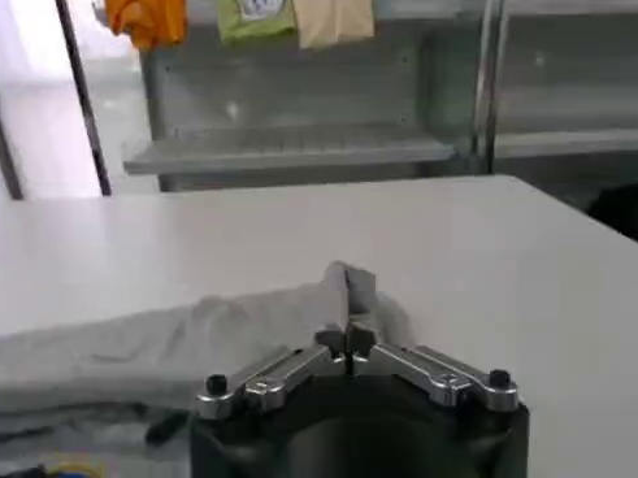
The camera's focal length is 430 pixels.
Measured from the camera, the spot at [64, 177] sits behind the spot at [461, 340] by 1.50 metres.
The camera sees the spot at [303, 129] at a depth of 1.46 metres.
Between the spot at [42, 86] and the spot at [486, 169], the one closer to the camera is the spot at [486, 169].
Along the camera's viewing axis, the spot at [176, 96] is 1.47 metres out.
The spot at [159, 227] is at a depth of 0.52 metres.
